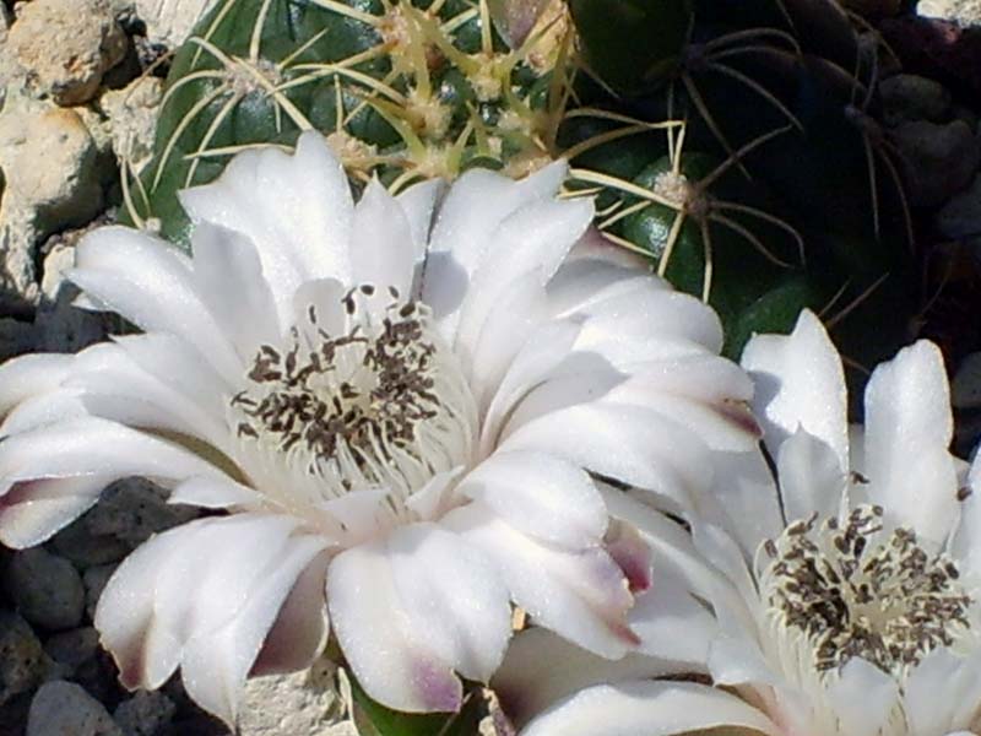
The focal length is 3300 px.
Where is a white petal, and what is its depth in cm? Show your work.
Location: (201, 602)
Edges: (120, 669), (294, 526)
Span in the image = √((294 − 120)² + (669 − 526)²) = 225 px
True span ≈ 1.3 cm
Depth = focal length × true span ÷ span in the image = 3300 × 1.3 ÷ 225 = 19.1 cm
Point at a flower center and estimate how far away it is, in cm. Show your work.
Location: (361, 398)
Edges: (238, 393), (471, 407)
Span in the image = √((471 − 238)² + (407 − 393)²) = 233 px
True span ≈ 1.5 cm
Depth = focal length × true span ÷ span in the image = 3300 × 1.5 ÷ 233 = 21.2 cm
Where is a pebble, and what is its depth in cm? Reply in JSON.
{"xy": [135, 512], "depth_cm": 28.2}
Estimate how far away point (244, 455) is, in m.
0.212
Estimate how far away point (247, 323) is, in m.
0.215
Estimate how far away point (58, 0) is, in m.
0.317
